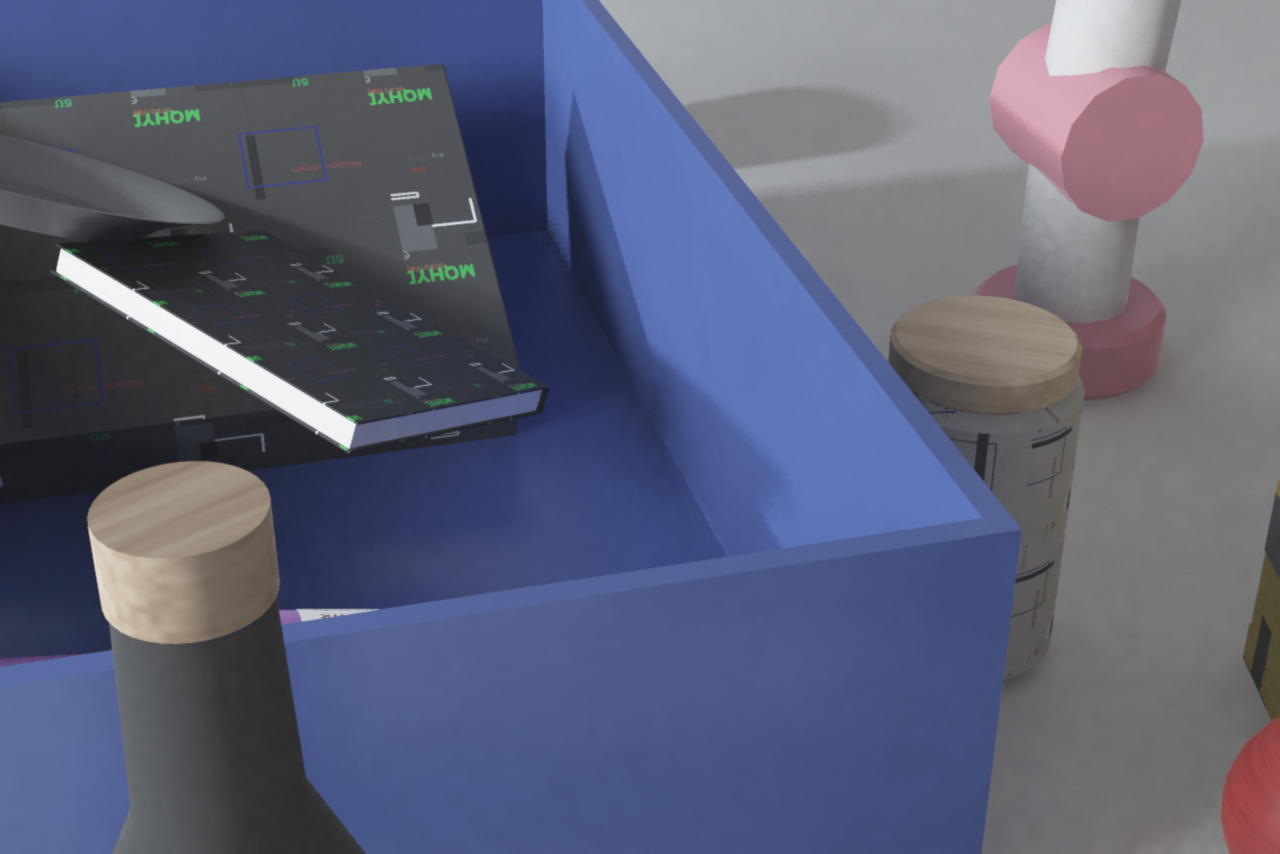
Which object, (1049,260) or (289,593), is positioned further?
(1049,260)

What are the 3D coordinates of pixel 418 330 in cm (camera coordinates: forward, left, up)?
(84.2, 9.6, 4.2)

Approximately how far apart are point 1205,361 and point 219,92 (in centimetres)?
52.1

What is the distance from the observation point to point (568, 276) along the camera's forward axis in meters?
1.079

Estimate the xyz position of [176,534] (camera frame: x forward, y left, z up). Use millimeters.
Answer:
(317, 76, -18)

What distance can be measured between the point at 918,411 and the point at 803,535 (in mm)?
127

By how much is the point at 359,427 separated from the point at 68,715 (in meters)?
0.245

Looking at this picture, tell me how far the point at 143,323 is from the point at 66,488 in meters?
0.128

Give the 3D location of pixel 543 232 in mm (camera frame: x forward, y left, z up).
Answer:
(1129, 56, 113)

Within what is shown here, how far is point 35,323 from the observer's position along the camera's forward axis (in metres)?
0.875

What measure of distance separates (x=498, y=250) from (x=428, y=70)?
0.473 feet

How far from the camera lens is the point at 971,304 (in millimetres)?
747

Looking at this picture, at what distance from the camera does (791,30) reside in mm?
1448

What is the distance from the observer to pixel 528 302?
3.448 feet

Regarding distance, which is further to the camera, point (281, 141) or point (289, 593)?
point (281, 141)

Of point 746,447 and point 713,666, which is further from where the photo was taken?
point 746,447

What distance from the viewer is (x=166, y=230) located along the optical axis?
91.4 centimetres

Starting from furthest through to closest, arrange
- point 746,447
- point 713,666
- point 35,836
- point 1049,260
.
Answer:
1. point 1049,260
2. point 746,447
3. point 713,666
4. point 35,836

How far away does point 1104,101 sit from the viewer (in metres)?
0.888

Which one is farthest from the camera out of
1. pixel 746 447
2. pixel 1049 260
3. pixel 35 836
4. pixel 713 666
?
pixel 1049 260

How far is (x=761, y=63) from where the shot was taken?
1.386 m

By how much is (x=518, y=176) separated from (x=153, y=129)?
234 mm

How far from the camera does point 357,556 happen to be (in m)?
0.840
